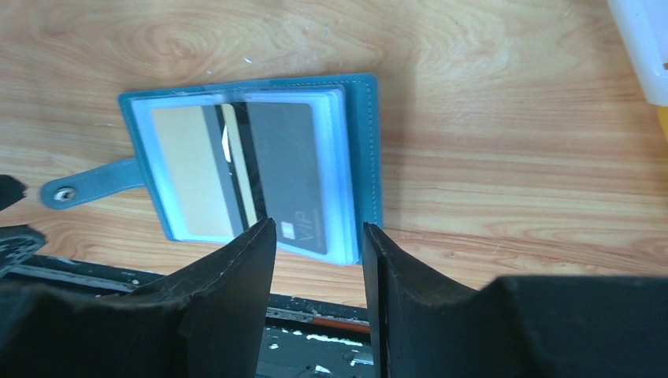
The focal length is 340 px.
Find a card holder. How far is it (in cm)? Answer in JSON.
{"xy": [258, 149], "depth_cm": 18.4}
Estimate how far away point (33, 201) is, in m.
0.256
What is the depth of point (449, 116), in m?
0.174
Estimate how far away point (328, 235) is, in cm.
18.4
